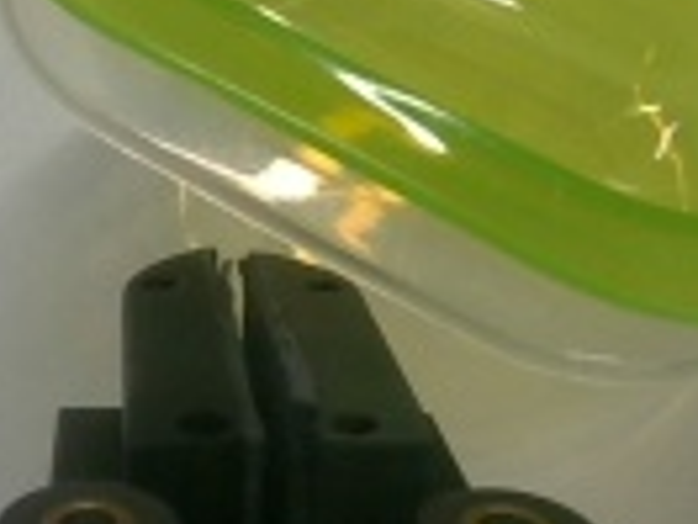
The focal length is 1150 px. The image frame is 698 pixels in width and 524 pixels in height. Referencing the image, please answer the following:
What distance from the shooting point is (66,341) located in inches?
5.31

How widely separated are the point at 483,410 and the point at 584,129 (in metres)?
0.046

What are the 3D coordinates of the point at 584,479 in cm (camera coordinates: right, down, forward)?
(2.7, 2.6, 14.0)

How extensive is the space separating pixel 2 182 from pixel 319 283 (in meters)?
0.048

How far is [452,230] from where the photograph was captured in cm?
14.3

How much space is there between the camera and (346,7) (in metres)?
0.167

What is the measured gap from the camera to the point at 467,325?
13.8 cm

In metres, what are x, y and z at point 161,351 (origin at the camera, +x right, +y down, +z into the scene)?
(-0.017, 0.008, 0.100)

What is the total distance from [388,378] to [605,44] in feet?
0.303

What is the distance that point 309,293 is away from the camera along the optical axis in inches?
4.66

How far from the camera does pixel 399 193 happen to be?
14.3cm

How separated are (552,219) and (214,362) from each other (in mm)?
60

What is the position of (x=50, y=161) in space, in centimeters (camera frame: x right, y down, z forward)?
(-3.9, -1.3, 14.8)

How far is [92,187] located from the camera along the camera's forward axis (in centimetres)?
14.6

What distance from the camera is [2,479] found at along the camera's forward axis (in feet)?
0.407

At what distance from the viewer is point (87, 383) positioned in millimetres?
132
